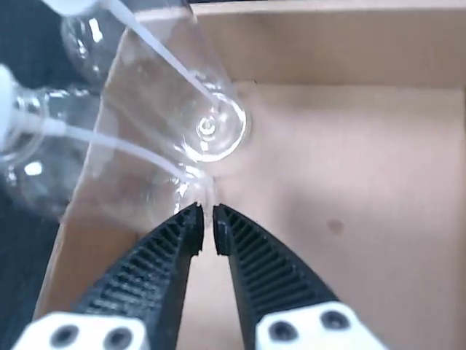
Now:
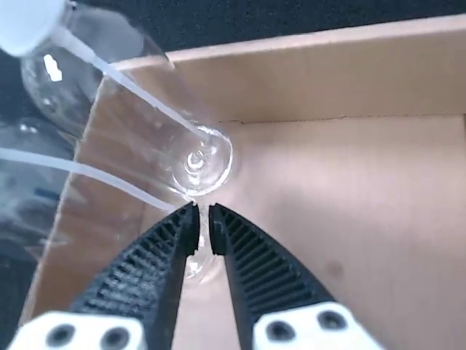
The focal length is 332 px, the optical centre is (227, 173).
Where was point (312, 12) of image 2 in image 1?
out of view
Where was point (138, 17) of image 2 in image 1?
out of view
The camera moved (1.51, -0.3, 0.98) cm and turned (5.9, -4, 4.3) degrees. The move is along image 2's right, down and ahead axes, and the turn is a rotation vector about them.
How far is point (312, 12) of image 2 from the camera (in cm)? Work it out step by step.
In image 1: out of view, so can't triangulate
Estimated depth ≈ 18.5 cm
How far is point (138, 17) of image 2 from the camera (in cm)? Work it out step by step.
In image 1: out of view, so can't triangulate
Estimated depth ≈ 22.9 cm
